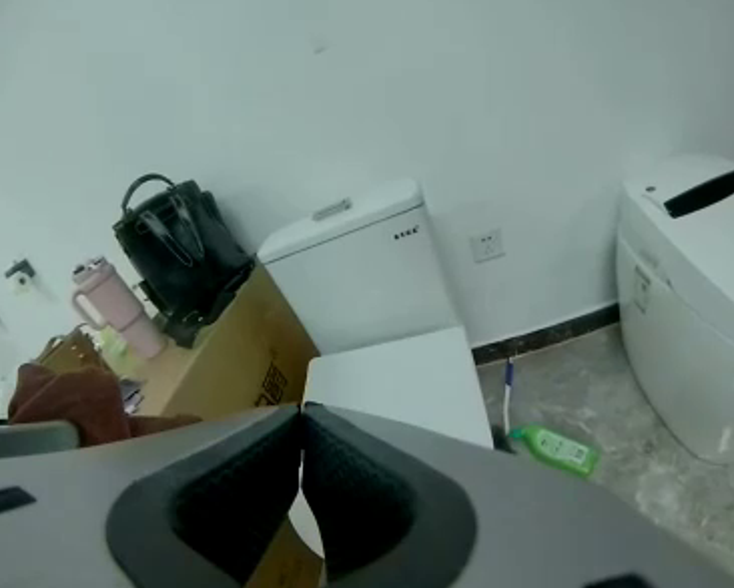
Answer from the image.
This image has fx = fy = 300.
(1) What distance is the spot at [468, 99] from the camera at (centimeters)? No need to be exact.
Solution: About 60 cm
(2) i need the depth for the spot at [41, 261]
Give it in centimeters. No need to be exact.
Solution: About 89 cm
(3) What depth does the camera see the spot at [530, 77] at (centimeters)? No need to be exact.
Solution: About 56 cm
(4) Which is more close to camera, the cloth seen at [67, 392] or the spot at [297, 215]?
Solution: The cloth seen at [67, 392]
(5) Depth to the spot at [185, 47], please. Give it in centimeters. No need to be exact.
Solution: About 50 cm
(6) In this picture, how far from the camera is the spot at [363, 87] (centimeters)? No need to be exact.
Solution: About 58 cm
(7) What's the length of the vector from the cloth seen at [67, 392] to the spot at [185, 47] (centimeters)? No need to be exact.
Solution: About 80 cm
